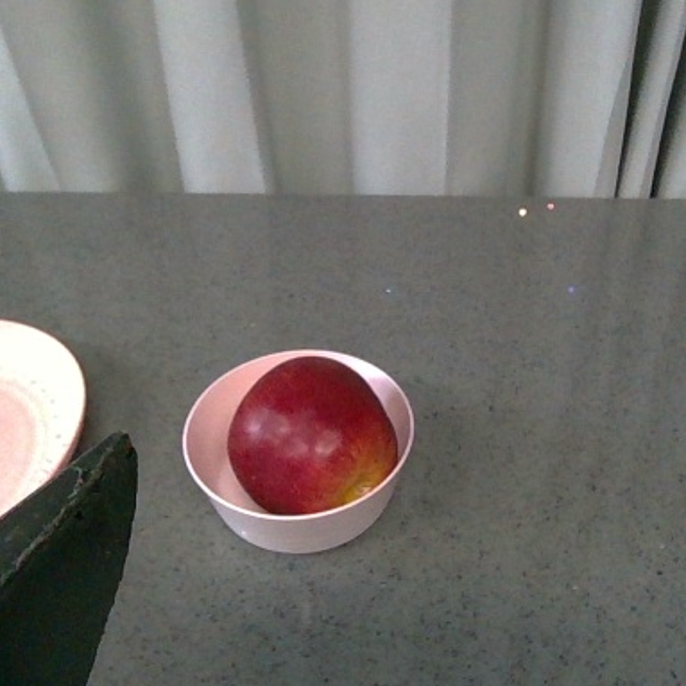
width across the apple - 3.2 inches
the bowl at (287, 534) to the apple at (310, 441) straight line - 2.0 inches
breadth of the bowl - 4.7 inches
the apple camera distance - 13.5 inches
